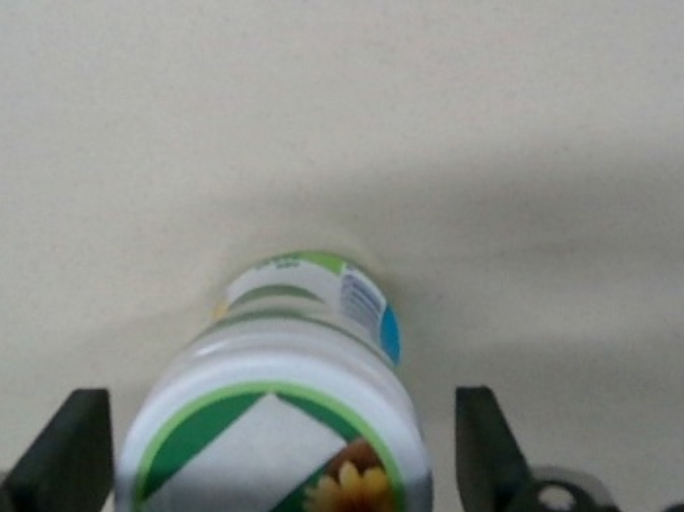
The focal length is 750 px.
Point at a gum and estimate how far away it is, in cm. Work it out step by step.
Pixel: (277, 472)
Edges: (127, 433), (419, 433)
Apparent size = 419 - 127 = 292 px
Real size ≈ 5.1 cm
Depth = focal length * real size / apparent size = 750 * 5.1 / 292 = 13.1 cm
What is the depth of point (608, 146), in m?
0.203
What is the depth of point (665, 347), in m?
0.207
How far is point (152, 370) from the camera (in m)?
0.214
